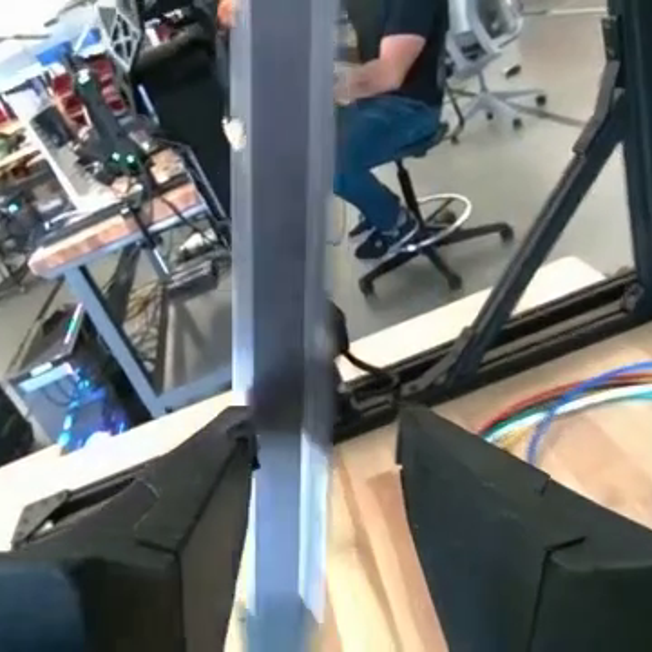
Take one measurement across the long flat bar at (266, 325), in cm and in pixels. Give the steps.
True size ≈ 1.7 cm
Edges: (234, 325), (326, 326)
Apparent size = √((326 − 234)² + (326 − 325)²) = 92 px
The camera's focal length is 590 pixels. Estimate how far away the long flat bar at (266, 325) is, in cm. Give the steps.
Depth = focal length × true size ÷ apparent size = 590 × 1.7 ÷ 92 = 10.9 cm
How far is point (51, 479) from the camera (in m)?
0.770
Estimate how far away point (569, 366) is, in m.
0.577
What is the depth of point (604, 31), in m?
0.482
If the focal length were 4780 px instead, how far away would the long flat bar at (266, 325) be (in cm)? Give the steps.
Depth = focal length × true size ÷ apparent size = 4780 × 1.7 ÷ 92 = 88.3 cm
